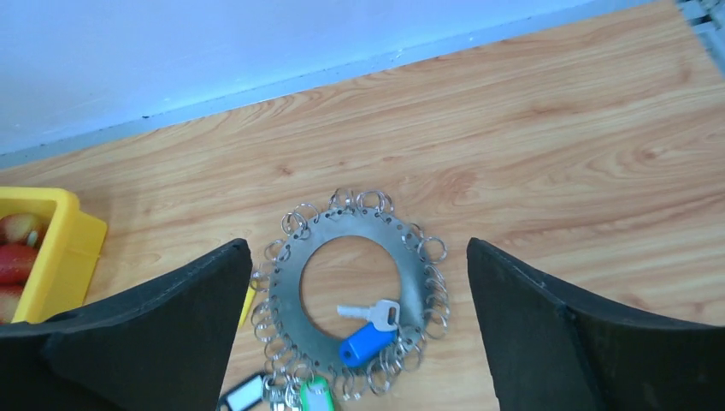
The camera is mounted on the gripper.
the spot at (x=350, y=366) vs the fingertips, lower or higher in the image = lower
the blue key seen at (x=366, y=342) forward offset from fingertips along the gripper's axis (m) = 0.017
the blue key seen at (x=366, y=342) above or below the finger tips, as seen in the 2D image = below
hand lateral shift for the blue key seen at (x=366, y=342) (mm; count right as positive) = 12
